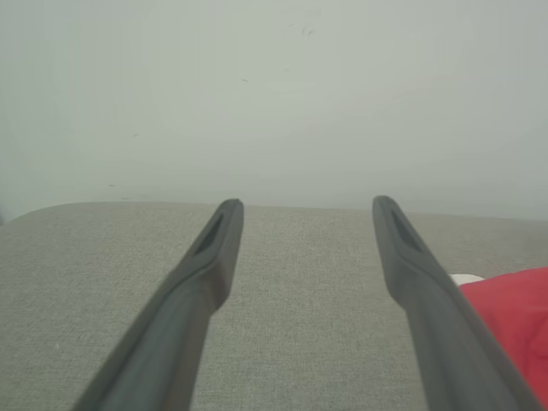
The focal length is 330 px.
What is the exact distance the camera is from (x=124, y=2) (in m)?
0.548

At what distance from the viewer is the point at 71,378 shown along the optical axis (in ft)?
0.852

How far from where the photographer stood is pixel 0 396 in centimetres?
24.9

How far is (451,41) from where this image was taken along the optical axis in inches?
20.71

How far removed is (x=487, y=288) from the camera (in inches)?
9.63

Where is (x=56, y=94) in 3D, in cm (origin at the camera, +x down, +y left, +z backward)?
(-20.4, 39.5, -63.2)

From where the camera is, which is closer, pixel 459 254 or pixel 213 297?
pixel 213 297

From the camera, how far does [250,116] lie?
2.037ft

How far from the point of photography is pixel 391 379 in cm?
24.7

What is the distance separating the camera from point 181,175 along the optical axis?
0.690 m

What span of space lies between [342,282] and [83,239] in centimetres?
30.8

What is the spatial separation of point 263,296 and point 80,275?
0.187 m

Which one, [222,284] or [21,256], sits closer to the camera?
[222,284]

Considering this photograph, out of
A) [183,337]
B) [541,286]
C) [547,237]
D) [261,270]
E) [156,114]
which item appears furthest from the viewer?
[156,114]

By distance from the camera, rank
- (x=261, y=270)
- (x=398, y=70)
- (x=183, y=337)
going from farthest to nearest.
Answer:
1. (x=398, y=70)
2. (x=261, y=270)
3. (x=183, y=337)

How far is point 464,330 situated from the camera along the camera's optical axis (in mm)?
58

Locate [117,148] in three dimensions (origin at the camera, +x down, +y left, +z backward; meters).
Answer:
(-0.113, 0.302, -0.674)

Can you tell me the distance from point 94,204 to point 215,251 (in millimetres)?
520

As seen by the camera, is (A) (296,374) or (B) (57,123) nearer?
(A) (296,374)

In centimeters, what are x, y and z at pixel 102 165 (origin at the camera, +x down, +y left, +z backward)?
(-8.1, 34.0, -69.5)

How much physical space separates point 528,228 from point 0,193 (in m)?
1.008

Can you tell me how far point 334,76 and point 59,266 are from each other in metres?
0.488

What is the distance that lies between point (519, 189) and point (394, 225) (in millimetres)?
755
